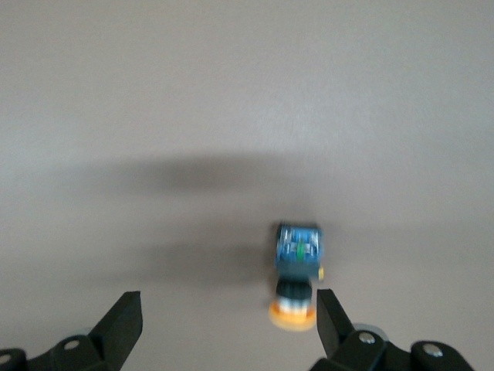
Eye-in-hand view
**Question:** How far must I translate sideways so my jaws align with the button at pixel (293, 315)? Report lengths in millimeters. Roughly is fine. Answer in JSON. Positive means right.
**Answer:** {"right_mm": 46}

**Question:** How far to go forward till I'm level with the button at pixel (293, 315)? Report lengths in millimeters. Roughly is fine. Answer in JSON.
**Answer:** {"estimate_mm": 61}

